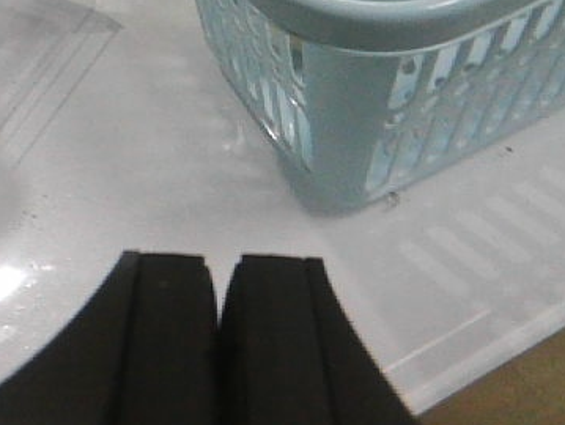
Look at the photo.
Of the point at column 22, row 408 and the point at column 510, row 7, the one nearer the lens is the point at column 22, row 408.
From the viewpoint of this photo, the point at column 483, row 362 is 39.6 centimetres away.
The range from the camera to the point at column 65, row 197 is 44.1 centimetres.
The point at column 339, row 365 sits 9.0 centimetres from the camera.
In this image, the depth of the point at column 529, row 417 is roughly 118.3 centimetres.
